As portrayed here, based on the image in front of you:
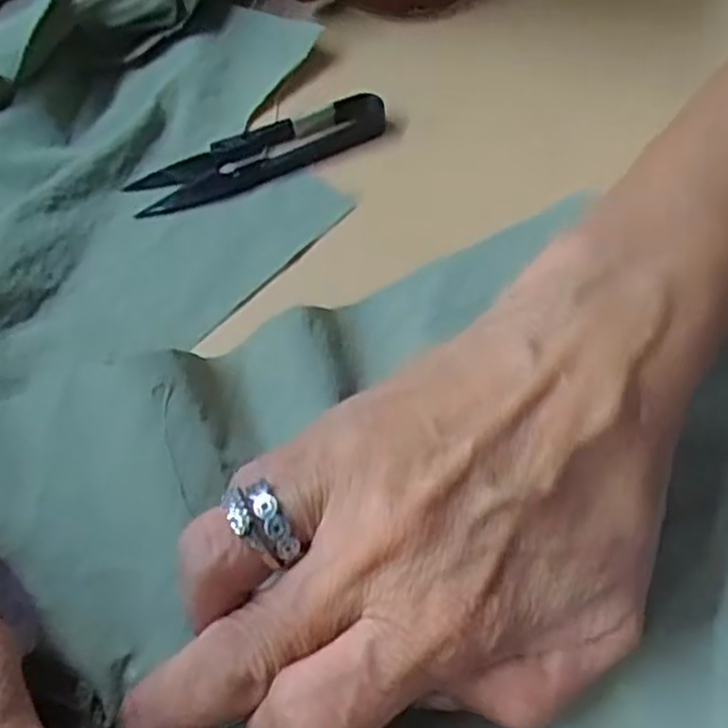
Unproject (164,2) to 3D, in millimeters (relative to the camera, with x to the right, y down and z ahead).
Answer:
(-81, -147, 304)

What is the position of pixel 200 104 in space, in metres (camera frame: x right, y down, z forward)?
(-0.064, -0.102, 0.293)

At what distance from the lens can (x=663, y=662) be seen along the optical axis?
0.173 m

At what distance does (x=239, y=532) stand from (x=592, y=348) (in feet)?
0.278

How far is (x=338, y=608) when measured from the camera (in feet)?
0.486

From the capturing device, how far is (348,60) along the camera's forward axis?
1.021 feet

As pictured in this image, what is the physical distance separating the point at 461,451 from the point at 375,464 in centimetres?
1.8

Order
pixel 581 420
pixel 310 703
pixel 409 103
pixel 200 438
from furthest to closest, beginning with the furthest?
pixel 409 103 → pixel 200 438 → pixel 581 420 → pixel 310 703

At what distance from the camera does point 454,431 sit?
0.158 metres

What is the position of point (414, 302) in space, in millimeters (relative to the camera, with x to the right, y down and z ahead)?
(16, -19, 234)

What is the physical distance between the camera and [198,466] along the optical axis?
0.627ft

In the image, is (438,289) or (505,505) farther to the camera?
(438,289)

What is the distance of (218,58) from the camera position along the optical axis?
306 millimetres

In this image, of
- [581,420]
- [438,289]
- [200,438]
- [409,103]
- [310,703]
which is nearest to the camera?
[310,703]

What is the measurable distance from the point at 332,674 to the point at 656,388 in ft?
0.299

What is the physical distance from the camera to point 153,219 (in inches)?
10.21

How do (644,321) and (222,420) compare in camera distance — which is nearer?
(644,321)

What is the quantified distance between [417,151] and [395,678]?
207mm

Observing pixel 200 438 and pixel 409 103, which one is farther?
pixel 409 103

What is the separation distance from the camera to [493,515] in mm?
149

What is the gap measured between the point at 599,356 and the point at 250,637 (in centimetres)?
9.4

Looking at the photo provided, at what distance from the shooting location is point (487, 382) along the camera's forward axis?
0.543ft

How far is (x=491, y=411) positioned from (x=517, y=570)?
0.033 metres
